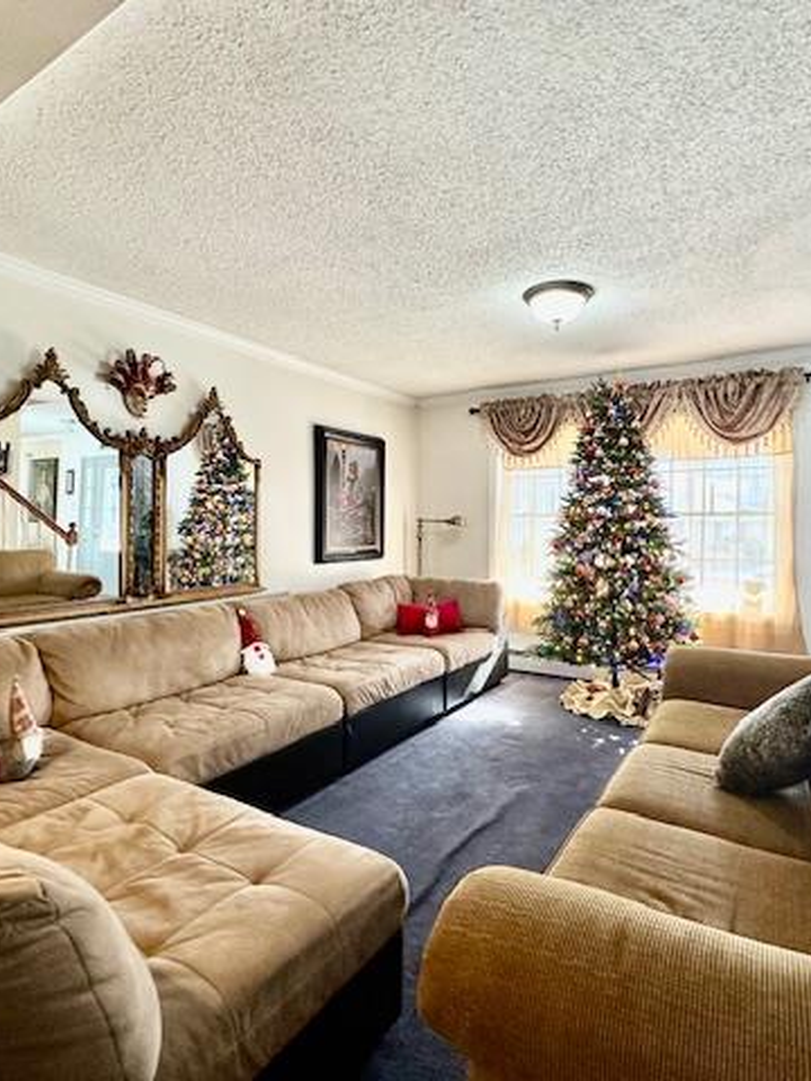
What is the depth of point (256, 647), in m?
3.307
